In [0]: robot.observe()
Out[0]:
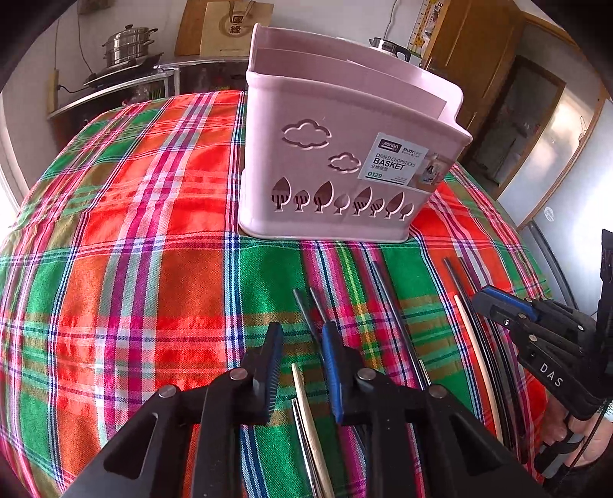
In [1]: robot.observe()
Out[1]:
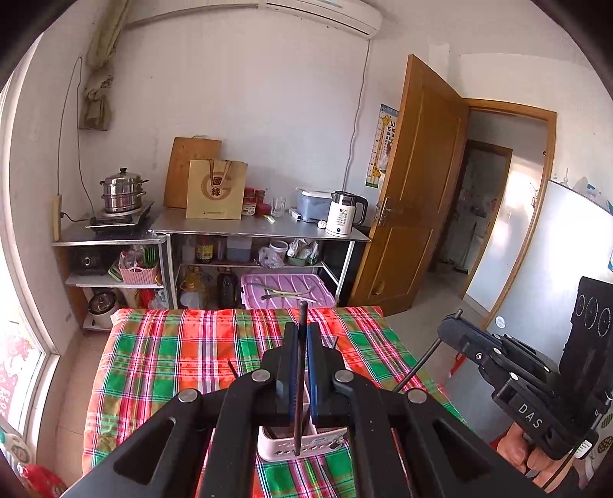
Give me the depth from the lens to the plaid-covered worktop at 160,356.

0.42 metres

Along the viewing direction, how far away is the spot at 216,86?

1.05 metres

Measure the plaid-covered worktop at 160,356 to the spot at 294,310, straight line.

0.39 metres

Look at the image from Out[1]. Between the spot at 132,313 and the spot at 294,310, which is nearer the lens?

the spot at 132,313

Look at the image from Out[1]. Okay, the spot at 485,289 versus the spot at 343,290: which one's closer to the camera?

the spot at 343,290

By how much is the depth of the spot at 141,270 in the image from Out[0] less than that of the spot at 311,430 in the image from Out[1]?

0.16 metres

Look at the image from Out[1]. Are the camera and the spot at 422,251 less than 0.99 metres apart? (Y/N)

N

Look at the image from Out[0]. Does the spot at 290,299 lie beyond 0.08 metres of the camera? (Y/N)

Y

